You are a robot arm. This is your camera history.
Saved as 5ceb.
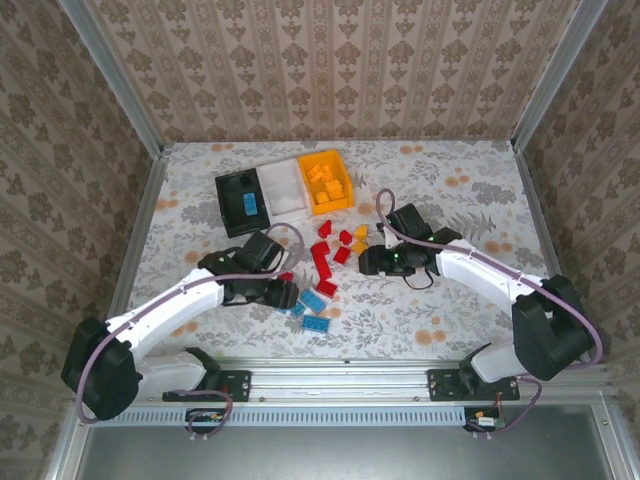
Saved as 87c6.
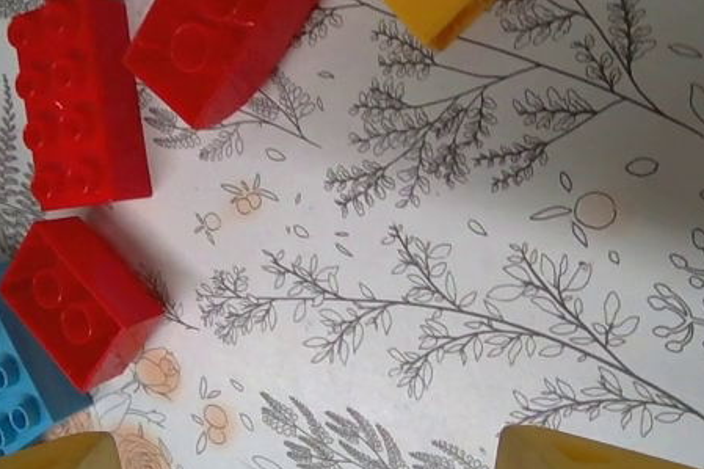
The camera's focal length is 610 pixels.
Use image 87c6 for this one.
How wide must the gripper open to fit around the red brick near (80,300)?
The red brick near (80,300): about 5.2 cm.

